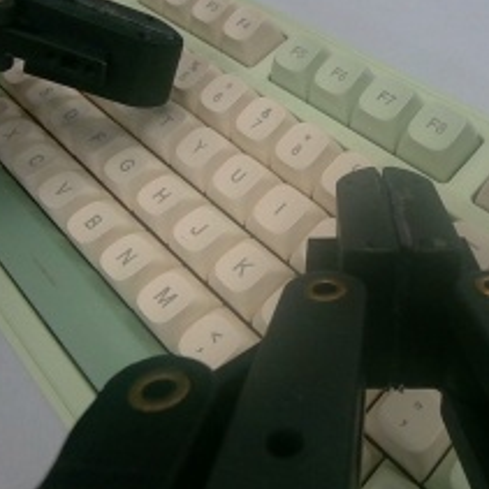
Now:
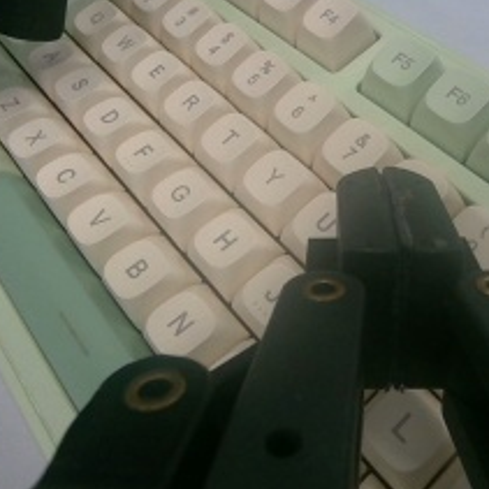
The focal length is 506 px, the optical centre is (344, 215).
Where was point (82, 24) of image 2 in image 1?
hidden
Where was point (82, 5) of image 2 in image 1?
hidden
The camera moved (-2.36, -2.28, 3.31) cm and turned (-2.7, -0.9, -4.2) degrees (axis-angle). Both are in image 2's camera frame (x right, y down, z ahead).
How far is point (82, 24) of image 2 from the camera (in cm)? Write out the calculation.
Same point in image 1: hidden, so can't triangulate
Depth by eye ≈ 16.5 cm
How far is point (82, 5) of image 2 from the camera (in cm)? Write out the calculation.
Same point in image 1: hidden, so can't triangulate
Depth by eye ≈ 17.1 cm
